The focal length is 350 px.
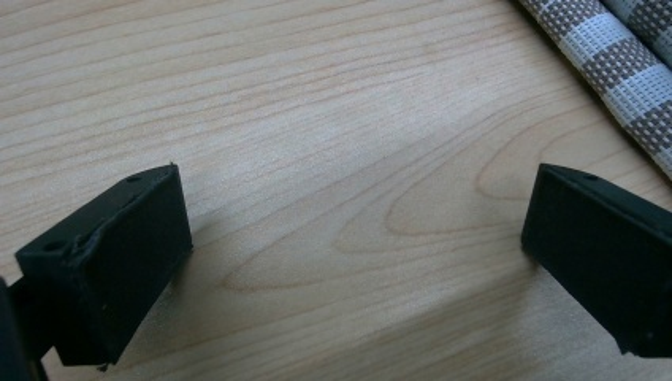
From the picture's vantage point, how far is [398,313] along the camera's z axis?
0.09 m

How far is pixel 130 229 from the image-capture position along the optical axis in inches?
2.50

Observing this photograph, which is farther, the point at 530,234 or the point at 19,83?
the point at 19,83

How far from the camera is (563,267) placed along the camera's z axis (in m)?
0.08

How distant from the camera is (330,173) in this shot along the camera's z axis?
10.6 cm

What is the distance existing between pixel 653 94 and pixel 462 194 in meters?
0.07

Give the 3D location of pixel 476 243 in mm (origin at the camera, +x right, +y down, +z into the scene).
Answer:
(41, 15, 100)

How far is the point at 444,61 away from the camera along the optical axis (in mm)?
123

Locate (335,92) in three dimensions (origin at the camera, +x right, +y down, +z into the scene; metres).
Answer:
(0.000, -0.033, 0.117)

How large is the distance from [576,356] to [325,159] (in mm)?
87

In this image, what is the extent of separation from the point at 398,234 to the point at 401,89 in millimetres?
51

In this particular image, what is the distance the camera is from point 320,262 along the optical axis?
9.7 centimetres

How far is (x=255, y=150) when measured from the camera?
4.26 inches

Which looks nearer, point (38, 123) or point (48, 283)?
point (48, 283)

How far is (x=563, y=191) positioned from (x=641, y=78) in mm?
64

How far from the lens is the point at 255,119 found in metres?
0.11

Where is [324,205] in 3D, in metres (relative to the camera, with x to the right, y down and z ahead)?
(-0.004, 0.004, 0.102)

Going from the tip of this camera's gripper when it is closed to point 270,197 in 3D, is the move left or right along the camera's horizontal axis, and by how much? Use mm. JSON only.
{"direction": "left", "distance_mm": 24}

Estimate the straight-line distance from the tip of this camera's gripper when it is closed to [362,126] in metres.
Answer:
0.02

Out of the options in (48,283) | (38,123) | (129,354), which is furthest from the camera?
(38,123)

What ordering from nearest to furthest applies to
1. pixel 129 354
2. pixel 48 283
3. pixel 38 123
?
pixel 48 283 → pixel 129 354 → pixel 38 123

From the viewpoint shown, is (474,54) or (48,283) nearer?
(48,283)

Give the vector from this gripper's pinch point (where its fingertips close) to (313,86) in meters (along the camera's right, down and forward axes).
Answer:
(-0.013, -0.031, 0.010)

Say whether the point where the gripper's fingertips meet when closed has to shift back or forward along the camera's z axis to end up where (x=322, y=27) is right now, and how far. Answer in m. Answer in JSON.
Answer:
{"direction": "forward", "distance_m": 0.019}

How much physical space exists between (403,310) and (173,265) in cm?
5.9

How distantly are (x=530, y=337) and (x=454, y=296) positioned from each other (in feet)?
0.07

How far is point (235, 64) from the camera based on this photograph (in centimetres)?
12.0
